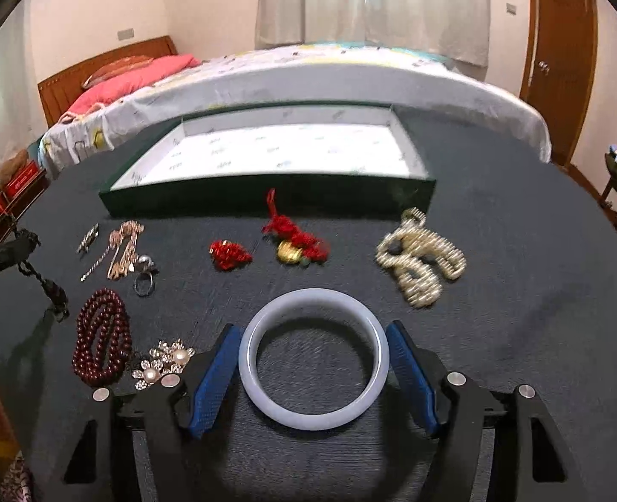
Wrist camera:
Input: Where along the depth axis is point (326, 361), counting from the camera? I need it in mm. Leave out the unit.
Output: 124
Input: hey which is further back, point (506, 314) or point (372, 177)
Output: point (372, 177)
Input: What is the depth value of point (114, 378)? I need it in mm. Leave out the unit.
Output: 113
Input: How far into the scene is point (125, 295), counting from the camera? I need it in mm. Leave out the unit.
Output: 159
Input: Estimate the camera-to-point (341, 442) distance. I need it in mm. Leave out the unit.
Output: 95
